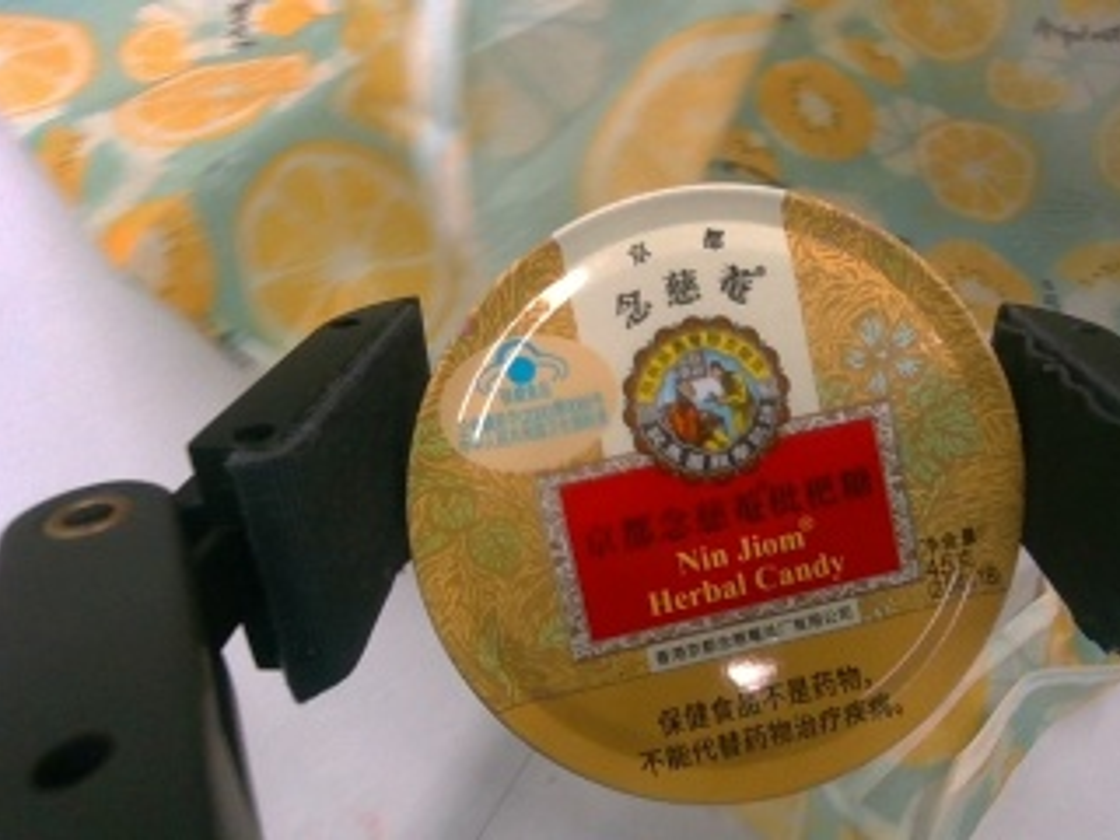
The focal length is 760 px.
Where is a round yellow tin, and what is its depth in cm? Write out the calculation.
Location: (712, 470)
Endpoints: (411, 493), (1020, 493)
Size in the image = 1020 - 411 = 609 px
Real size: about 6.4 cm
Depth = focal length * real size / size in the image = 760 * 6.4 / 609 = 8.0 cm
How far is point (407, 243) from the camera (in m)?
0.17
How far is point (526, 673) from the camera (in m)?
0.08
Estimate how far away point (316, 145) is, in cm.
16.4
